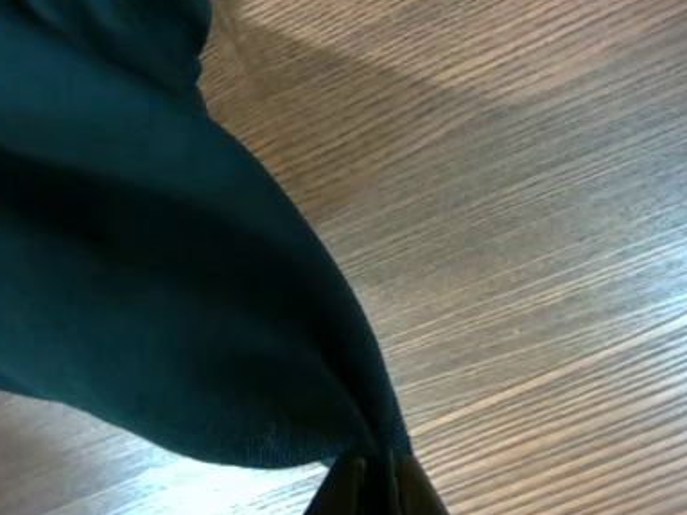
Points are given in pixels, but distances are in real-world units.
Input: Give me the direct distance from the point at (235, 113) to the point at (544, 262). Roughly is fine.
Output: 6 inches or so.
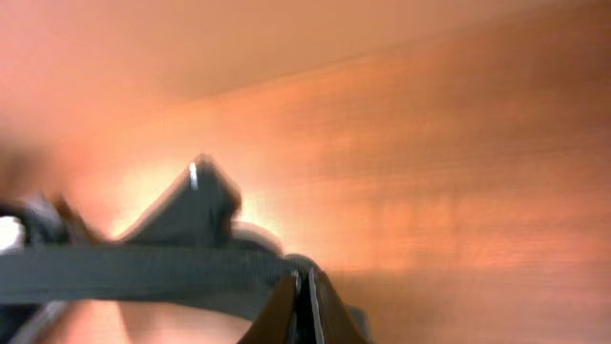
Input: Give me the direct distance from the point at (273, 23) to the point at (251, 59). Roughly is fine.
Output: 4 inches or so.
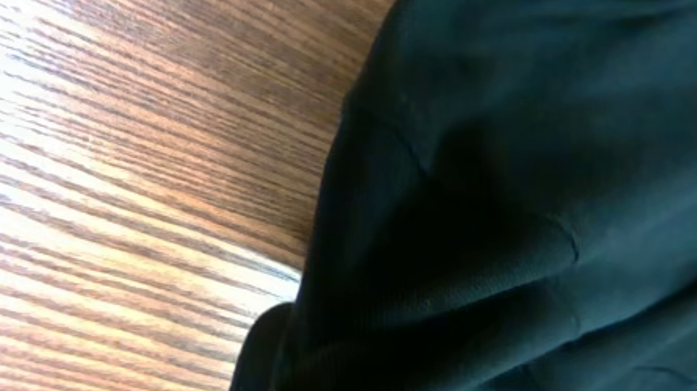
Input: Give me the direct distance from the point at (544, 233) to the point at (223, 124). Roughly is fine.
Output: 5 inches or so.
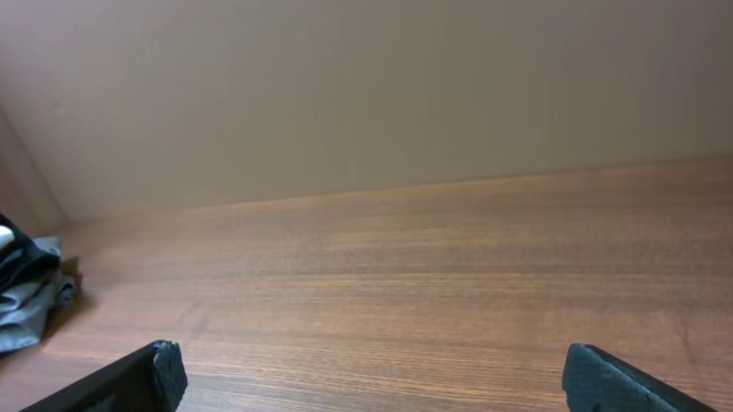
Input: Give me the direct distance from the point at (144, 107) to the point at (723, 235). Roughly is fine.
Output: 33 inches or so.
